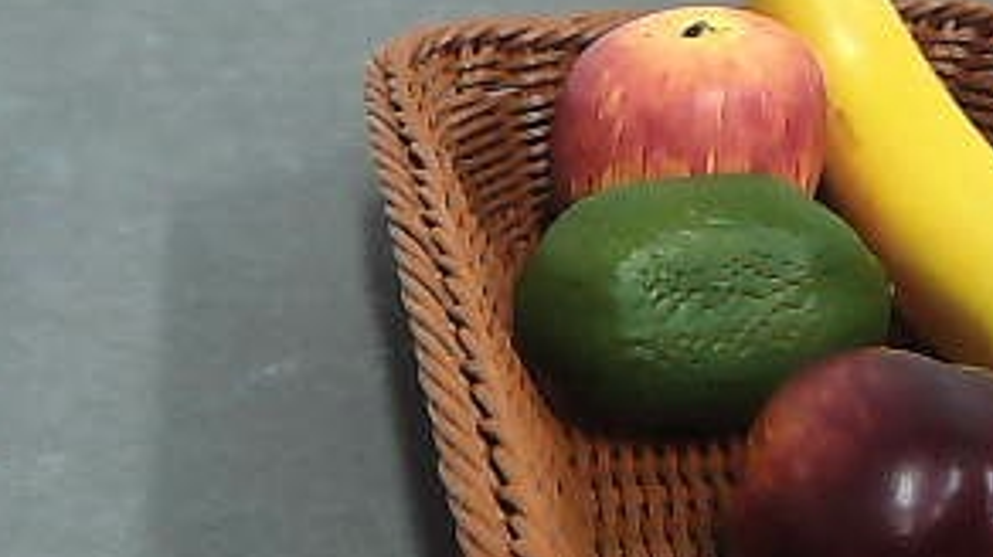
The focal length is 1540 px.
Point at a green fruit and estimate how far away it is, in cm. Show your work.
Location: (671, 297)
Edge pixels: (519, 321), (884, 283)
Apparent span = √((884 − 519)² + (321 − 283)²) = 367 px
Actual span ≈ 7.9 cm
Distance = focal length × actual span ÷ apparent span = 1540 × 7.9 ÷ 367 = 33.1 cm
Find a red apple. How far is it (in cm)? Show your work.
Location: (695, 86)
Edge pixels: (556, 108), (824, 96)
Apparent span = √((824 − 556)² + (108 − 96)²) = 268 px
Actual span ≈ 6.5 cm
Distance = focal length × actual span ÷ apparent span = 1540 × 6.5 ÷ 268 = 37.4 cm
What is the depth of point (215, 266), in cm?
45.5
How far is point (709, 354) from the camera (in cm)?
32.8
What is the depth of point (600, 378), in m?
0.335
